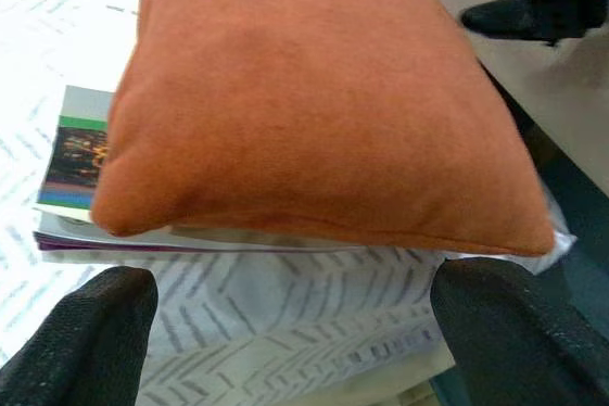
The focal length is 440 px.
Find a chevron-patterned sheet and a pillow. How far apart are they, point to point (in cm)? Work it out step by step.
Chevron-patterned sheet: pixel (255, 331), depth ≈ 26.7 cm
Pillow: pixel (334, 112), depth ≈ 18.9 cm
Gap in the image plane ≈ 11.5 cm
Depth gap = 26.7 − 18.9 = 7.8 cm
Distance = √(gap in the image plane² + depth gap²) = √(11.5² + 7.8²) = 13.9 cm
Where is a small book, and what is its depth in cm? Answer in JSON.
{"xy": [66, 228], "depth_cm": 24.7}
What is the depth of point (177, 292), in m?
0.256
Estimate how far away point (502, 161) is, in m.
0.220
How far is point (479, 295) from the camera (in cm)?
8.2
